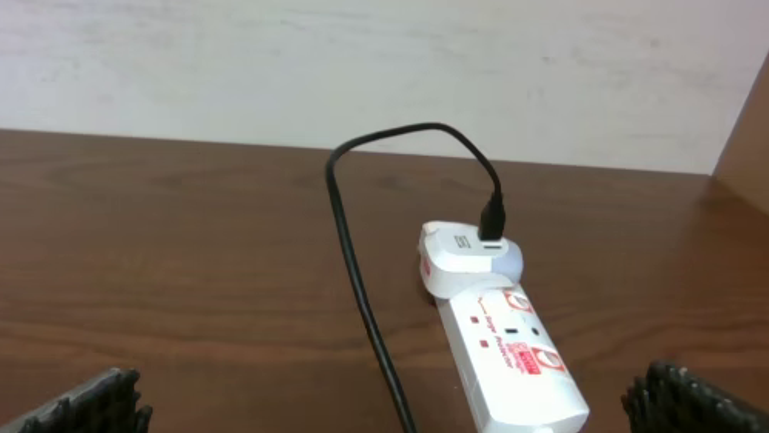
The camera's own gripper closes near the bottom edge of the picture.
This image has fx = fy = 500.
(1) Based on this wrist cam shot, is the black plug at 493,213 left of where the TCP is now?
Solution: No.
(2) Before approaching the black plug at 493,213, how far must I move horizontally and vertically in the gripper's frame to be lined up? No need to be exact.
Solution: Right 83 millimeters and down 64 millimeters.
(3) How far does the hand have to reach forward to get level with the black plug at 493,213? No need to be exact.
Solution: Roughly 261 millimeters.
